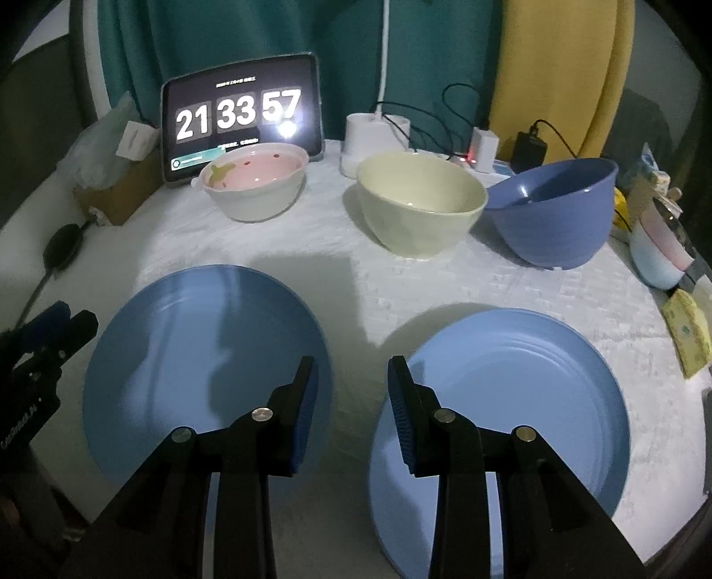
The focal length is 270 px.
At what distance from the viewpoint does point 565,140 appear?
0.30 meters

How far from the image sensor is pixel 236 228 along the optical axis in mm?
271

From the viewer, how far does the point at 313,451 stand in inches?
4.98

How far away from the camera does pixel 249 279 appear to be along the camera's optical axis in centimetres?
20.0

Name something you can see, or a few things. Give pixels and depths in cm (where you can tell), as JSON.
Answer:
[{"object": "yellow sponge", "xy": [688, 329]}, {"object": "cream bowl", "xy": [421, 206]}, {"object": "tablet clock", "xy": [241, 115], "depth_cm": 30.9}, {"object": "dark blue bowl", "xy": [555, 210], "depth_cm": 15.7}]

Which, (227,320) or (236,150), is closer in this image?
(227,320)

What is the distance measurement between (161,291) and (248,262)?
86 mm

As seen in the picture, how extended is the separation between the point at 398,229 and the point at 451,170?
0.352 ft

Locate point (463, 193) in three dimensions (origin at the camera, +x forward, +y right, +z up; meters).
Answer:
(0.244, 0.110, 0.097)

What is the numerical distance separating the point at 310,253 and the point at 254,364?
0.385ft

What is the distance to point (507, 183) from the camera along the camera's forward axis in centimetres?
27.8

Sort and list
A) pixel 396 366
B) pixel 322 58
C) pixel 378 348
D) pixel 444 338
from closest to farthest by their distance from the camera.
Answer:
pixel 396 366 → pixel 444 338 → pixel 378 348 → pixel 322 58

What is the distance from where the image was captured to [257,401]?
0.16 meters

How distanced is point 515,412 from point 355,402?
0.11 m

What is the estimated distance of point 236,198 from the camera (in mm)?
227

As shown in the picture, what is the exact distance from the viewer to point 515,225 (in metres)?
0.20

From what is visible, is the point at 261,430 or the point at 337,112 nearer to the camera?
the point at 261,430

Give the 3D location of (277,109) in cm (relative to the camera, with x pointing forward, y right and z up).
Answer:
(31.8, -10.7, 25.8)
